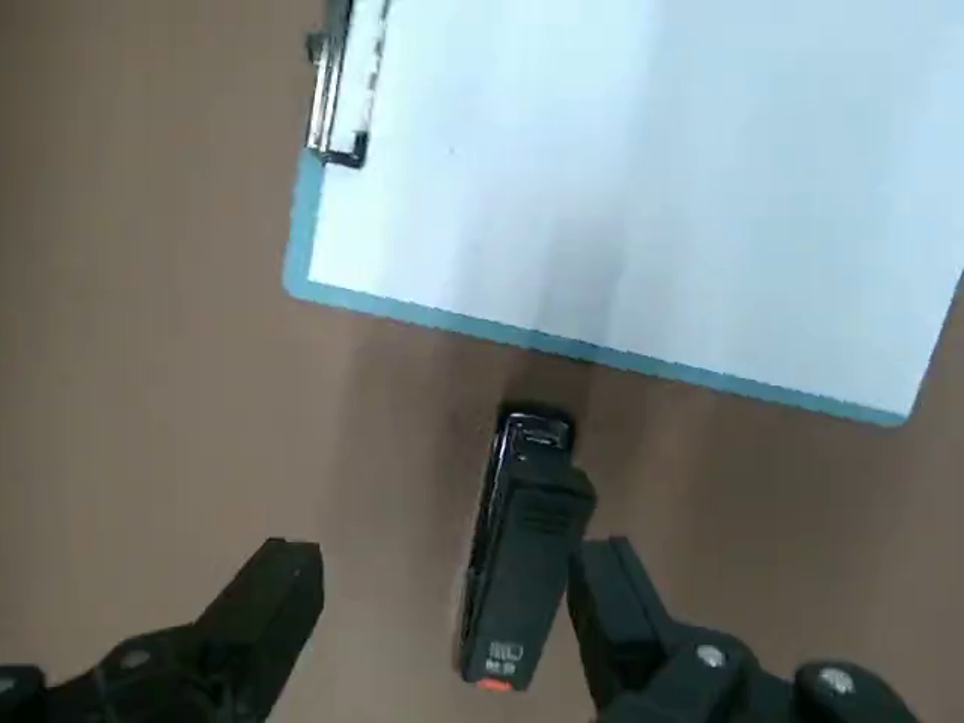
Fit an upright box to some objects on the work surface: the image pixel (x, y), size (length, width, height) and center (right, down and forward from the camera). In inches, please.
1. black stapler: [535, 506]; [4.5, 1.5, 3.5]; [0.5, 3.3, 9.8] in

